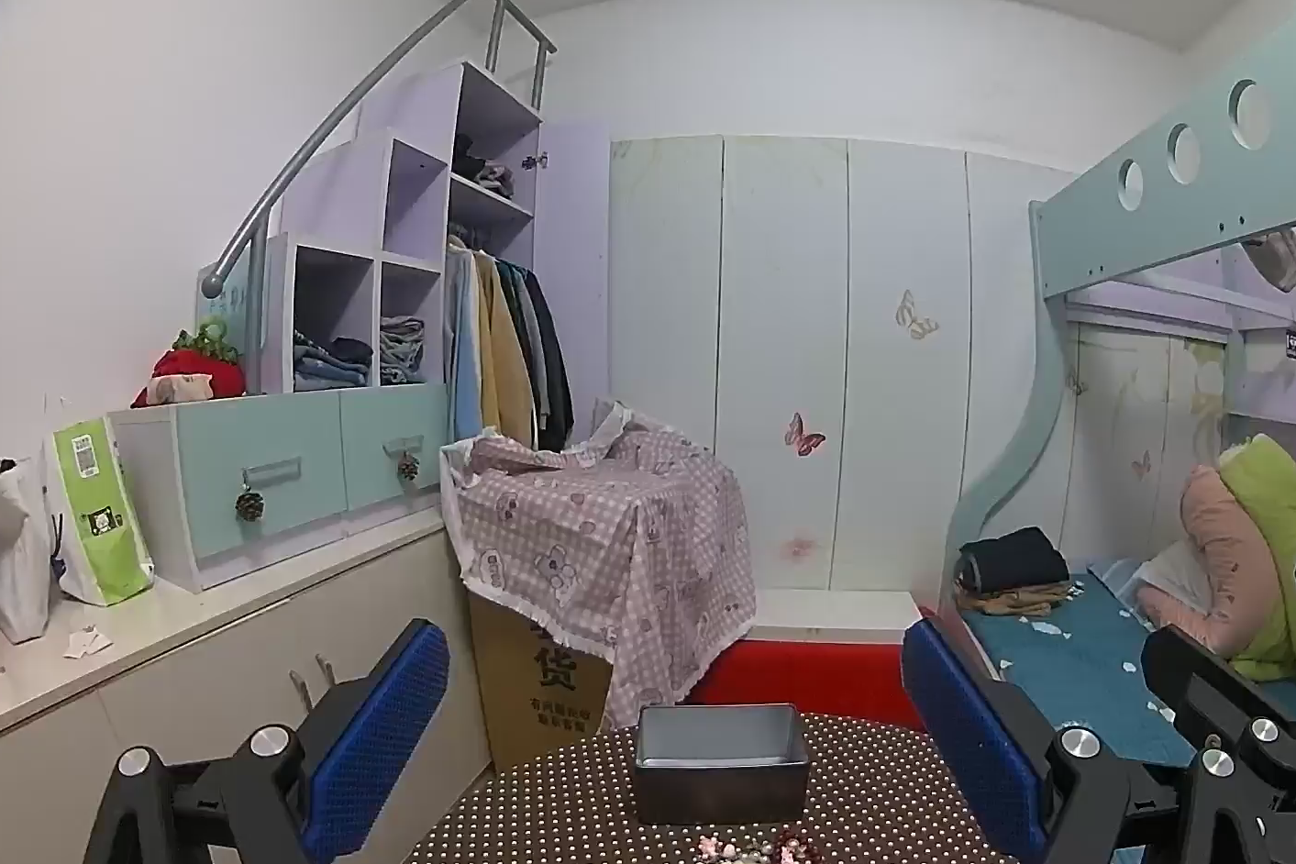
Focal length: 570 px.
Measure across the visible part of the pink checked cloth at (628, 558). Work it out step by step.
Actual span ≈ 77.7 cm
Edges: (505, 437), (722, 651)
Span in pixels = √((722 − 505)² + (651 − 437)²) = 305 px
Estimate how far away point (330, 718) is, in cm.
7.3
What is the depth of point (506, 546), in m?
1.154
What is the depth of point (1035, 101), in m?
1.398
